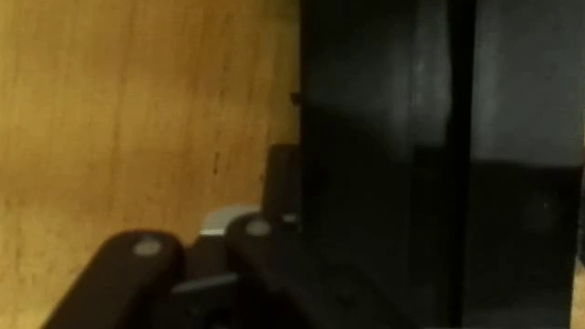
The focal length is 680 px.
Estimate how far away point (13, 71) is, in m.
0.161
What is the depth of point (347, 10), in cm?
13.9
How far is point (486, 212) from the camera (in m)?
0.147
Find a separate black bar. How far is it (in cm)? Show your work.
Pixel: (535, 8)
Endpoints: (471, 132), (582, 139)
Size in the image = √((582 - 471)² + (139 - 132)²) = 111 px
True size ≈ 2.4 cm
Depth = focal length · true size / size in the image = 680 · 2.4 / 111 = 14.7 cm
